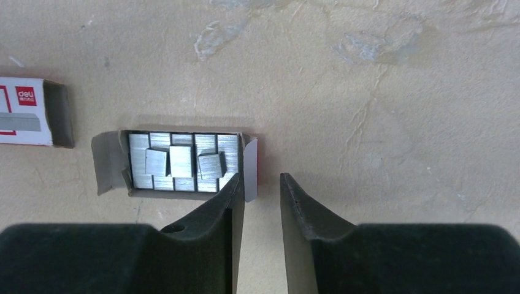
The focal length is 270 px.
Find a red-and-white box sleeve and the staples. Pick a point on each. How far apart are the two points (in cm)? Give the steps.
Red-and-white box sleeve: pixel (24, 113), depth ≈ 14.2 cm
Staples: pixel (184, 162), depth ≈ 15.4 cm
Gap in the image plane ≈ 8.8 cm
Depth gap = 15.4 - 14.2 = 1.2 cm
Straight-line distance = sqrt(gap in the image plane^2 + depth gap^2) = sqrt(8.8^2 + 1.2^2) = 8.9 cm
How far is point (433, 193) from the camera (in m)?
0.159
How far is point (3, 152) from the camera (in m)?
0.165
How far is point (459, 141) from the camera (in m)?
0.151
